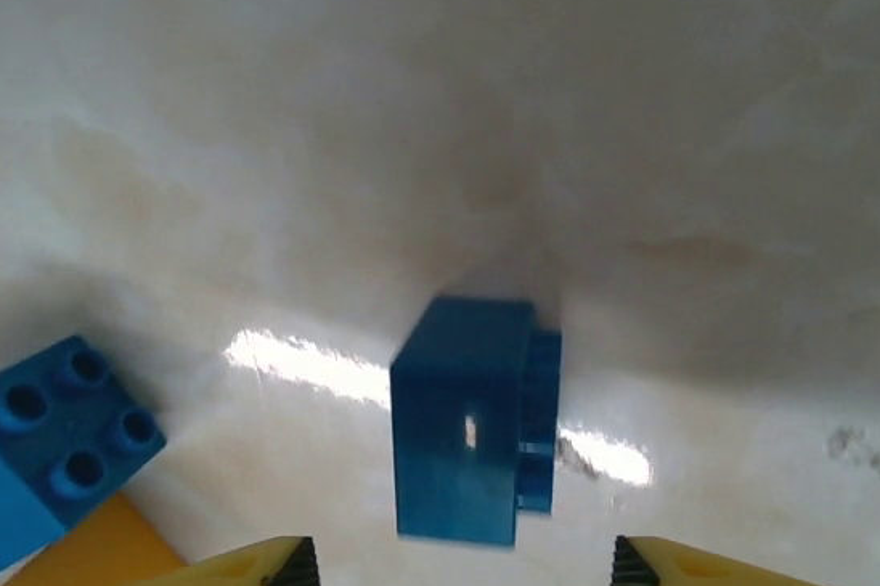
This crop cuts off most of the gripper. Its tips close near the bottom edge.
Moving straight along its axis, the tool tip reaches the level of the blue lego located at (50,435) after 3 cm.
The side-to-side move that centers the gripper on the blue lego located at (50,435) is 8 cm left.
